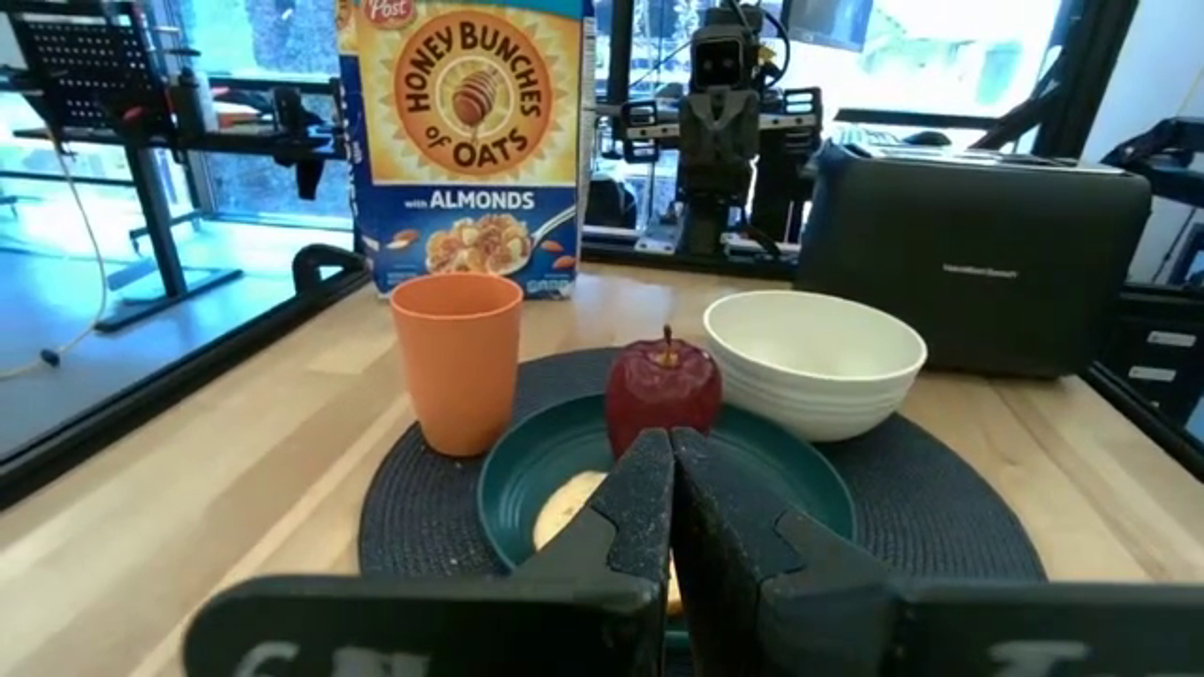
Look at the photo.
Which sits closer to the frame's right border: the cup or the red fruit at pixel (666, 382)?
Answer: The red fruit
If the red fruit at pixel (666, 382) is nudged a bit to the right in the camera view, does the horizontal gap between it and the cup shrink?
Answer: No
